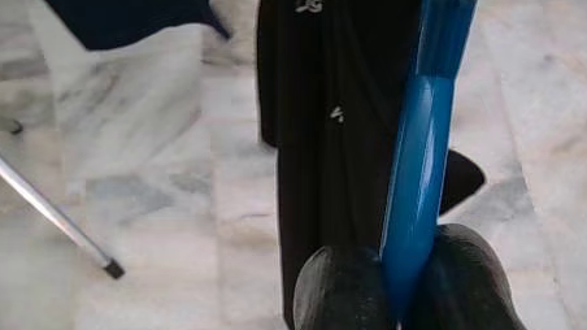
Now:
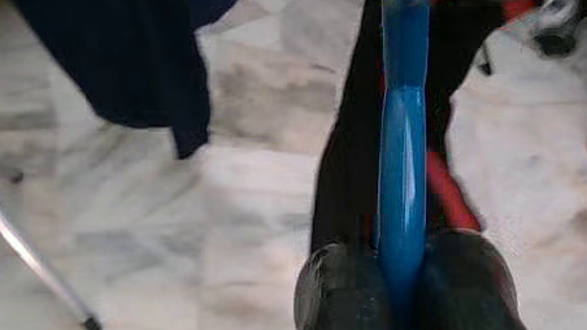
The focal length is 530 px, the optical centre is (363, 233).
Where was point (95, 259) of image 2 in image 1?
[108, 204]
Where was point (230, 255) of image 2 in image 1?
[242, 187]
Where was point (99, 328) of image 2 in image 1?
[121, 271]
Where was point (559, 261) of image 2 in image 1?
[579, 165]
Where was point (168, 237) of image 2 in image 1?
[176, 175]
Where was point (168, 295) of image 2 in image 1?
[184, 233]
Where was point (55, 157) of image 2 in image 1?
[52, 104]
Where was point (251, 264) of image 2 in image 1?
[264, 195]
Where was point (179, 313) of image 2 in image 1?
[198, 250]
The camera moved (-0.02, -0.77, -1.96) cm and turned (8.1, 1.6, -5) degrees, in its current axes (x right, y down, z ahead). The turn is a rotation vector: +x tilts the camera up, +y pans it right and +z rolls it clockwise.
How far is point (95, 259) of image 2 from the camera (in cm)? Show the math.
Same point in image 1: (108, 204)
Lens distortion: small
With the camera's turn undone = (108, 204) rotated by (-8.1, -1.6, 5) degrees = (90, 256)
Disparity in x = 90 - 95 = -5 px, too small to triangulate
Depth ~ 106.4 cm
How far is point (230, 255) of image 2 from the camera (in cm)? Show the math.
Same point in image 1: (242, 187)
Lens distortion: small
With the camera's turn undone = (242, 187) rotated by (-8.1, -1.6, 5) degrees = (228, 251)
Disparity in y = 251 - 255 = -4 px, too small to triangulate
Depth ~ 107.4 cm
